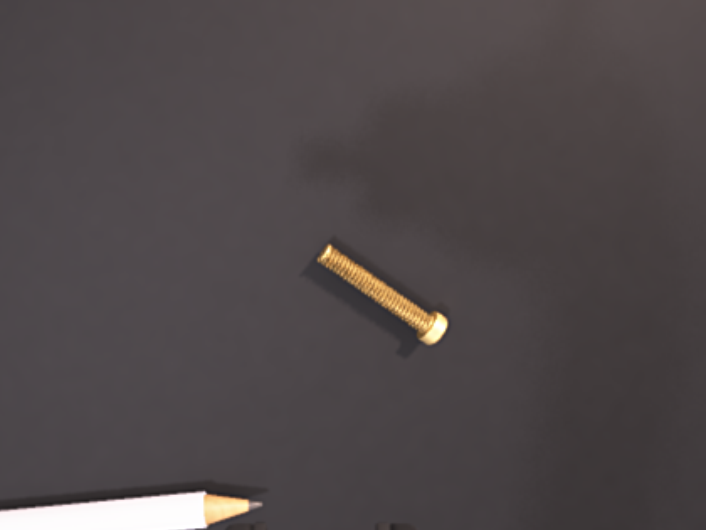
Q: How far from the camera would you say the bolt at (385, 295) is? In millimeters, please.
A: Around 270 millimeters.
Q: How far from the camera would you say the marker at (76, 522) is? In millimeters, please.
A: Around 276 millimeters.
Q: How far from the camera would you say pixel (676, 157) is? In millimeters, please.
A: Around 279 millimeters.
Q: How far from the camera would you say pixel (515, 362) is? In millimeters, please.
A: Around 294 millimeters.
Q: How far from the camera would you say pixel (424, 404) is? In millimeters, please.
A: Around 294 millimeters.
